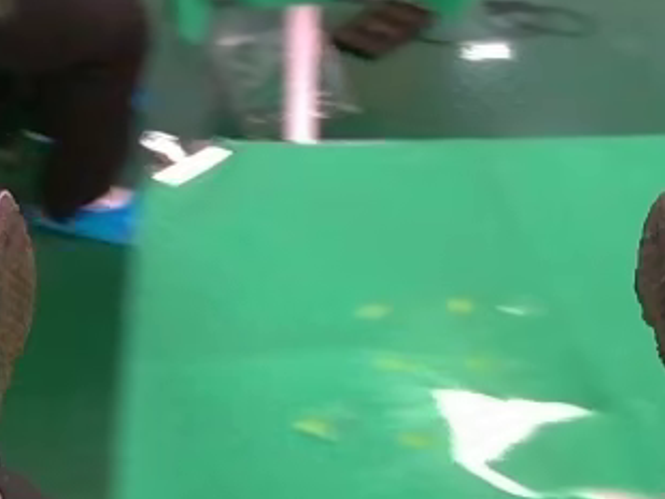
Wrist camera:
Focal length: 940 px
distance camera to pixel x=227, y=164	91.5 centimetres.
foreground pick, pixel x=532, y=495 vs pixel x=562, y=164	Pixel x=532, y=495.
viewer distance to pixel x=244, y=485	62.9 centimetres.
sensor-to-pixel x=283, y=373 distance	70.6 centimetres.
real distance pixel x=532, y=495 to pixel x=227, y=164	43.9 centimetres.
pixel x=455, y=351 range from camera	72.7 centimetres.
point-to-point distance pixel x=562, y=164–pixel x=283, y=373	39.4 centimetres.
